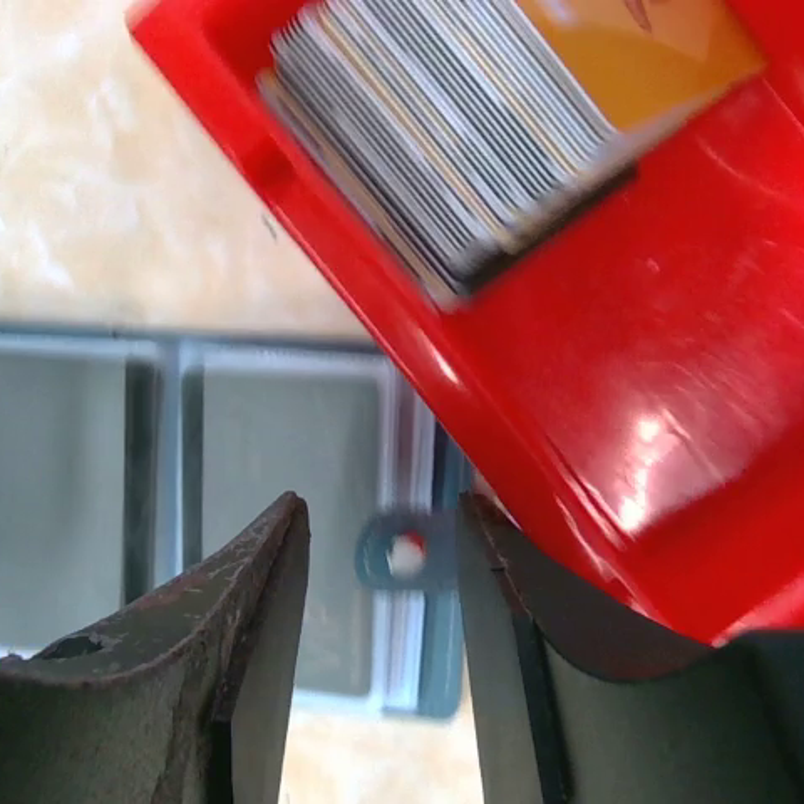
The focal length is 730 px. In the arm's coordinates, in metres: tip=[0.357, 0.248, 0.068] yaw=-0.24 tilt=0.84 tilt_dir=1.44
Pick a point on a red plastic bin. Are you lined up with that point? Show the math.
Red plastic bin: pixel (786, 364)
Spot straight below the gripper: (404, 482)
Error right in the picture ≈ 0.096 m
Error up in the picture ≈ 0.031 m
Picture right, in the arm's axes = (cos(yaw), sin(yaw)) = (cos(-0.24), sin(-0.24)) = (0.971, -0.238)
Picture up, in the arm's axes = (-sin(yaw), cos(yaw)) = (0.238, 0.971)
Move = error right × picture right + error up × picture up = 0.096 × (0.971, -0.238) + 0.031 × (0.238, 0.971) = (0.101, 0.007) m
New position = tip + move = (0.357, 0.248) + (0.101, 0.007) = (0.458, 0.255) m
Distance to move = √(0.101² + 0.007²) = 0.101 m
Lined up (within 0.02 m)? 0.101 ≥ 0.02, so no
